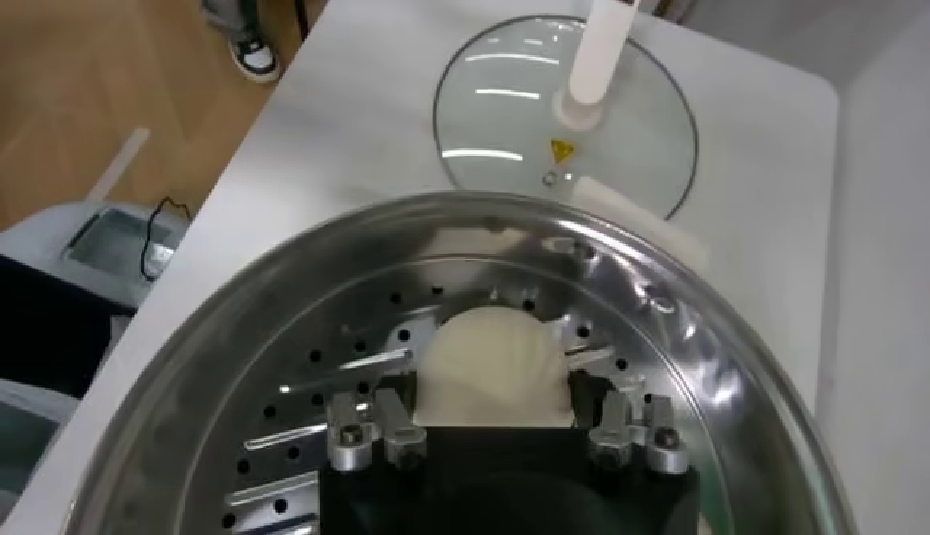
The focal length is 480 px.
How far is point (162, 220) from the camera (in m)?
0.97
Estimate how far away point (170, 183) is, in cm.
122.4
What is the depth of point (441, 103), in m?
0.50
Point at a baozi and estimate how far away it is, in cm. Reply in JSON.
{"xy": [491, 364], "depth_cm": 23.5}
